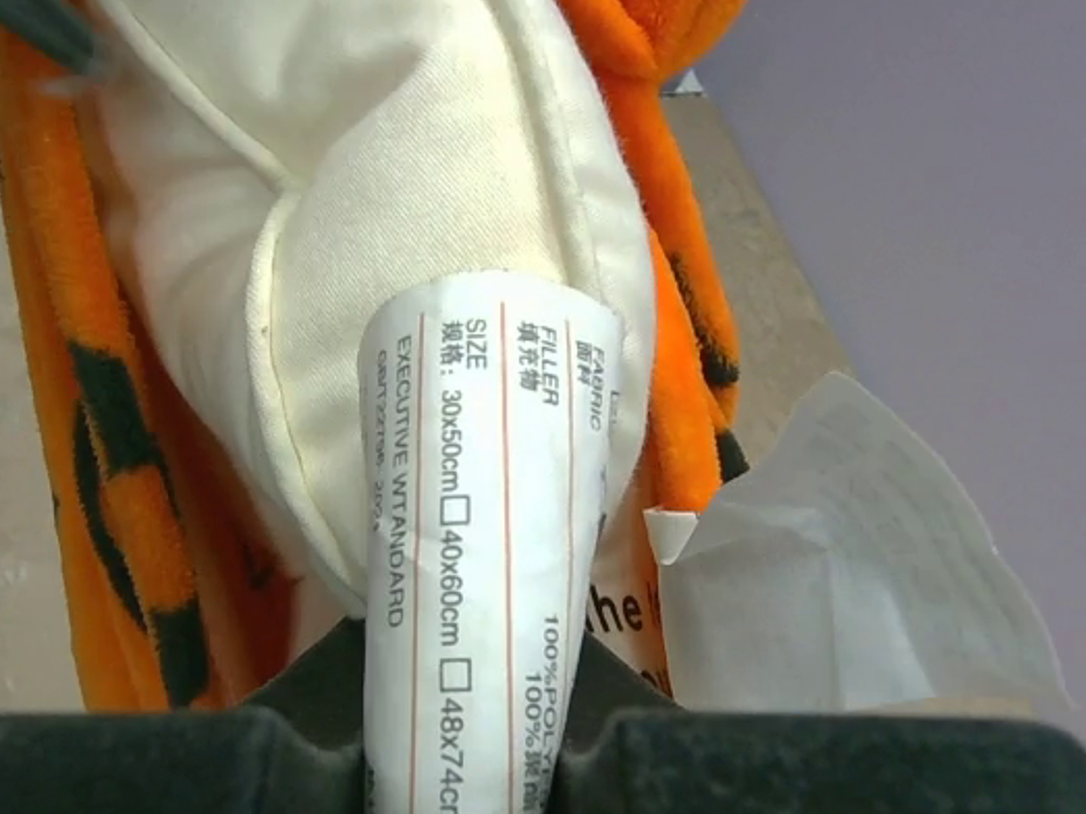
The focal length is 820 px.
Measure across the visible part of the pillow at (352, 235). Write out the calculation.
Actual size ≈ 7.3 cm
Opposite edges: (147, 321), (611, 129)
Size in pixels = √((611 − 147)² + (321 − 129)²) = 502 px
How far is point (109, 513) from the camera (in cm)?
13.3
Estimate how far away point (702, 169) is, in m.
0.774
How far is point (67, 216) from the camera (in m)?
0.120
